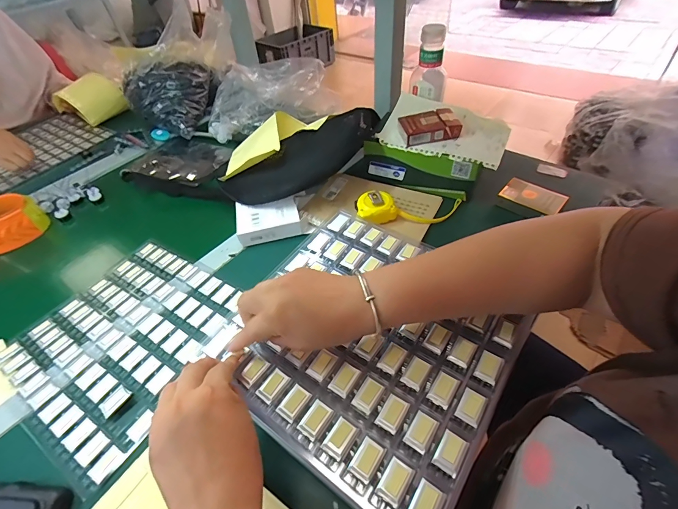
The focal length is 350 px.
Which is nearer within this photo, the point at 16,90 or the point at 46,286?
the point at 46,286

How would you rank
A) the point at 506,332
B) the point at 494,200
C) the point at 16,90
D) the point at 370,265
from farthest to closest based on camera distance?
the point at 16,90
the point at 494,200
the point at 370,265
the point at 506,332

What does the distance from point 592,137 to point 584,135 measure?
4.5 centimetres

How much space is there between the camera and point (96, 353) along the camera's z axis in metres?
0.43

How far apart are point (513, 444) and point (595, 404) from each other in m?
0.17

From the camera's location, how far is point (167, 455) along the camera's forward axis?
242 mm

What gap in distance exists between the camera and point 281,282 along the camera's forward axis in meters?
0.31

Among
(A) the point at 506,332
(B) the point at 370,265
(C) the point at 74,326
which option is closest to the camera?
(A) the point at 506,332

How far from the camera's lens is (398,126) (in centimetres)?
57.8

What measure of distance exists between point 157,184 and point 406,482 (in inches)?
26.03

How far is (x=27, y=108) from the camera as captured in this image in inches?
37.67

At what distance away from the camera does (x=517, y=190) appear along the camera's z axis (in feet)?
1.79

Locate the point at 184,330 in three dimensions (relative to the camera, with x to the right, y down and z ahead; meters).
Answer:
(-0.200, 0.099, 0.450)

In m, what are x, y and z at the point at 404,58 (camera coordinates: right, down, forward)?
(0.116, -0.346, 0.611)

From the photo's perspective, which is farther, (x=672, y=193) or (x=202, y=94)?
(x=672, y=193)

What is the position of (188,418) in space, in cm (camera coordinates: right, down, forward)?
(-10.8, 11.7, 24.8)

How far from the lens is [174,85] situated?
76.8 cm

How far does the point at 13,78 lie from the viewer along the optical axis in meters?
0.93

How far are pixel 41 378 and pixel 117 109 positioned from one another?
2.233 feet

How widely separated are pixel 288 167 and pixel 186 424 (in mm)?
452

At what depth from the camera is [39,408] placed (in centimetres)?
39.1

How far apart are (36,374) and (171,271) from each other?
19.4 centimetres

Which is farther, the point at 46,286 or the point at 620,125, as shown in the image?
the point at 620,125
